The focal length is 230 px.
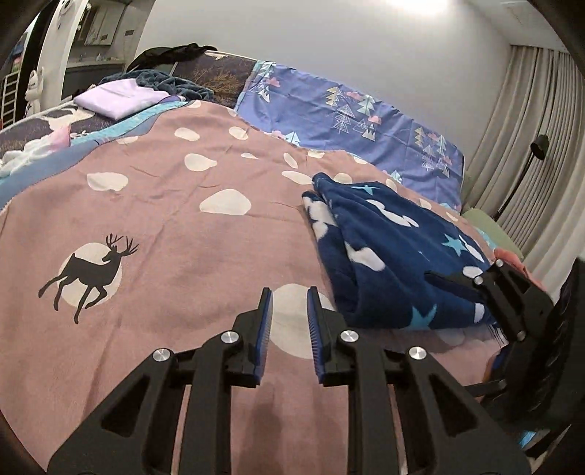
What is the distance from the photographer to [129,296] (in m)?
0.139

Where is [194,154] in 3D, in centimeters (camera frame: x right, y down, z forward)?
(-19.5, -16.9, 40.6)

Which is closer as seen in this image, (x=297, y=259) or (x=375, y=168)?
(x=297, y=259)

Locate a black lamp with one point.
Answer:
[538, 146]

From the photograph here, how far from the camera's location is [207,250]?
209 mm

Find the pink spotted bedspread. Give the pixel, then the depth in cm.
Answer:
(176,219), 22.6 cm

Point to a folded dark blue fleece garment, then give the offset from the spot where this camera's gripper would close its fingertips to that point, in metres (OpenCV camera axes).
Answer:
[395,252], offset (0.112, -0.018, 0.092)

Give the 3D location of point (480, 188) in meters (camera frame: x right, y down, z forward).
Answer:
(1.461, -0.372, 1.238)

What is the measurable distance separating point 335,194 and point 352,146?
2.980ft

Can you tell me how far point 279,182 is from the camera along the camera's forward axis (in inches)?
14.82

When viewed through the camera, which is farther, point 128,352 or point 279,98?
point 279,98

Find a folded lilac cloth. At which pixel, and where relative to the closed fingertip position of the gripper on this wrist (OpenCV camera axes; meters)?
[121,97], offset (-0.497, -0.446, 0.291)

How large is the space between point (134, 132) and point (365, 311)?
55.6cm

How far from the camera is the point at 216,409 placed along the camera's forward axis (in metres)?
0.048

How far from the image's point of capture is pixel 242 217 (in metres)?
0.266

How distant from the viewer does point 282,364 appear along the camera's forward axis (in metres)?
0.145

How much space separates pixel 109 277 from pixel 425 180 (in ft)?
4.675

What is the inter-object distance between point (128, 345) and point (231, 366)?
102 mm

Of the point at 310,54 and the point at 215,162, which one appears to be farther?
the point at 310,54

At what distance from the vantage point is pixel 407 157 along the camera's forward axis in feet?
3.695

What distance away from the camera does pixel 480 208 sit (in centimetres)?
122.1
